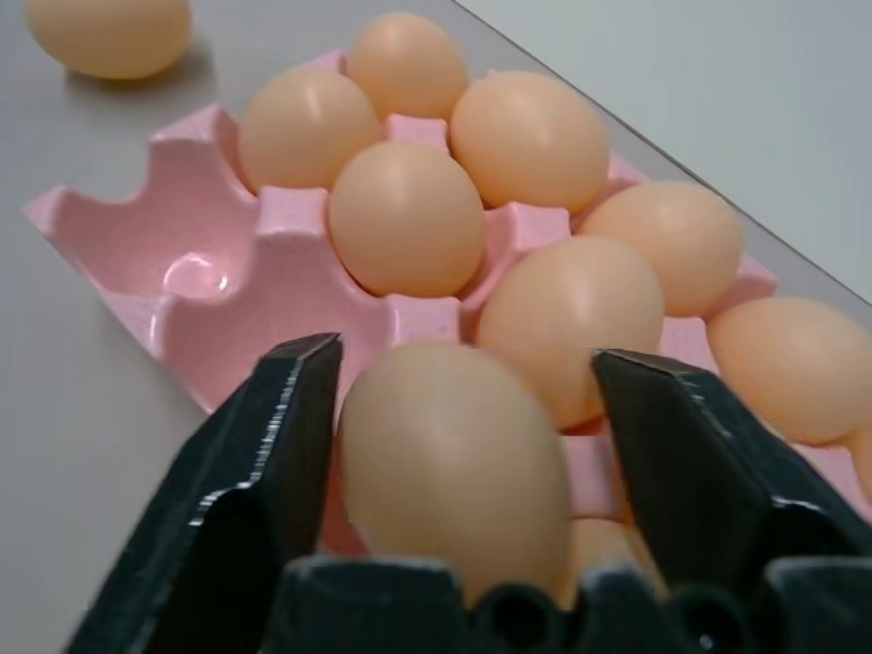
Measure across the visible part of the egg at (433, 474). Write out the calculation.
Real span: about 3.8 cm
Opposite edges: (342, 484), (565, 462)
Span in the image = sqrt((565 - 342)^2 + (484 - 462)^2) = 224 px
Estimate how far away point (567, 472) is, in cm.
9.5
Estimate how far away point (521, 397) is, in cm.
9.5
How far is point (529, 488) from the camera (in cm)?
8.2
